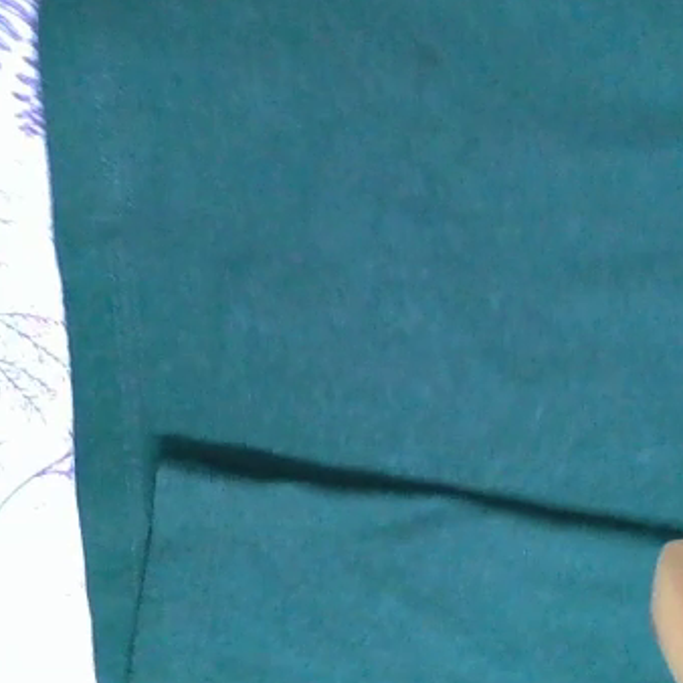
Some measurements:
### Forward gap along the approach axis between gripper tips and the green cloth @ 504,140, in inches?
Close to 5.9 inches.

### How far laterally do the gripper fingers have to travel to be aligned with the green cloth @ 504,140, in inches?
2.0 inches to the right.

